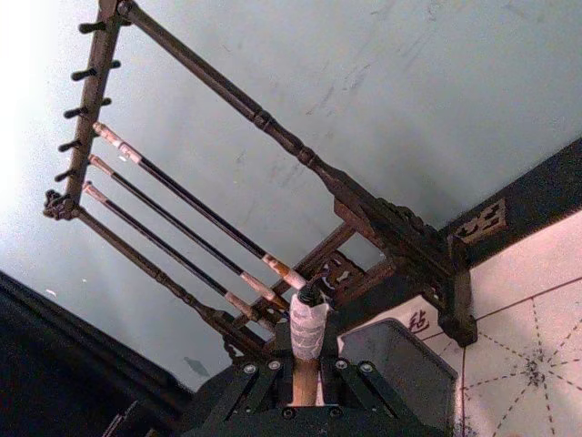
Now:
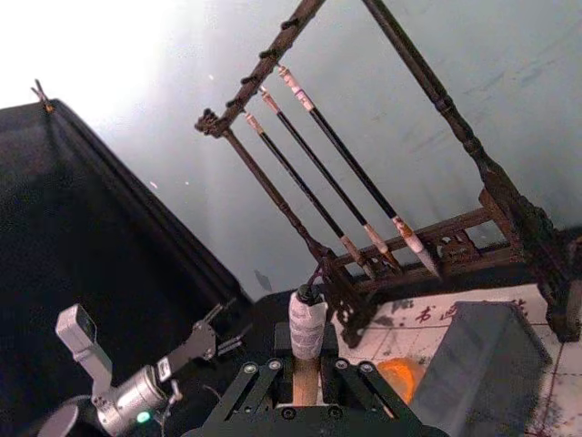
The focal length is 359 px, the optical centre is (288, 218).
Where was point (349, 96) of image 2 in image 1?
[206, 145]
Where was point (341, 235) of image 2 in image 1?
[224, 292]
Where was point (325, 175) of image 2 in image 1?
[182, 230]
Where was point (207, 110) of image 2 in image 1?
[50, 192]
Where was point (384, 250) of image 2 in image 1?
[271, 297]
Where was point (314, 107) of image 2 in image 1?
[142, 158]
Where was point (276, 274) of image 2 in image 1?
[207, 355]
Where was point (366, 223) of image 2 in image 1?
[242, 272]
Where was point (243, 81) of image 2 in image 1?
[61, 148]
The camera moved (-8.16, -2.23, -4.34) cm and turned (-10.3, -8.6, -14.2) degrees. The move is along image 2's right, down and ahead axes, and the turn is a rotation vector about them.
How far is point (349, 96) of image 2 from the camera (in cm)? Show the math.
Same point in image 1: (206, 145)
Lens distortion: small
With the camera's turn undone = (206, 145) rotated by (10.3, 8.6, 14.2) degrees = (287, 65)
Parallax in x = 287 − 349 = -62 px
Pixels from centre = 287 − 288 = -1 px
Depth = (focal length × move right − pixels from centre × move ahead) ÷ parallax = (359 × (-8.16) − (-1) × (-4.34)) ÷ (-62) = (-2929.44 − 4.34) ÷ (-62) = -2933.78 ÷ (-62) = 47.3 cm
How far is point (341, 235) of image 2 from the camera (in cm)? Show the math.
Same point in image 1: (224, 292)
Lens distortion: small
With the camera's turn undone = (224, 292) rotated by (10.3, 8.6, 14.2) degrees = (271, 216)
Parallax in x = 271 − 341 = -70 px
Pixels from centre = 271 − 288 = -17 px
Depth = (focal length × move right − pixels from centre × move ahead) ÷ parallax = (359 × (-8.16) − (-17) × (-4.34)) ÷ (-70) = (-2929.44 − 73.78) ÷ (-70) = -3003.22 ÷ (-70) = 42.9 cm
